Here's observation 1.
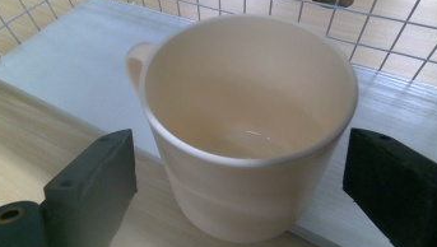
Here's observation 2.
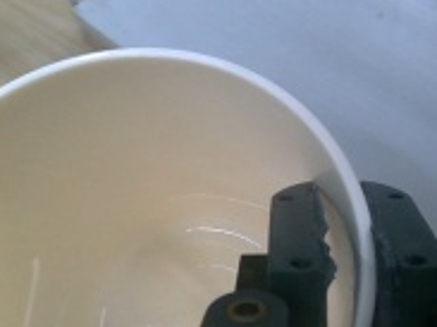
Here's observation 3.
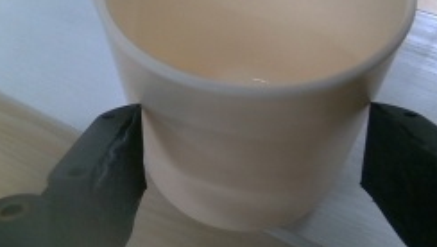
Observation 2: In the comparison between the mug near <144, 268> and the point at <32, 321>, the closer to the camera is the point at <32, 321>.
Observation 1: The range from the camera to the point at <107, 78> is 25 centimetres.
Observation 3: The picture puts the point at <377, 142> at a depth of 10 centimetres.
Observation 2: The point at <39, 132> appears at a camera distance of 14 centimetres.
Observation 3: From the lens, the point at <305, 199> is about 14 centimetres away.
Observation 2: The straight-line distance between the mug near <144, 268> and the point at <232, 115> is 8 centimetres.
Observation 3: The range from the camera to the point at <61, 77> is 20 centimetres.
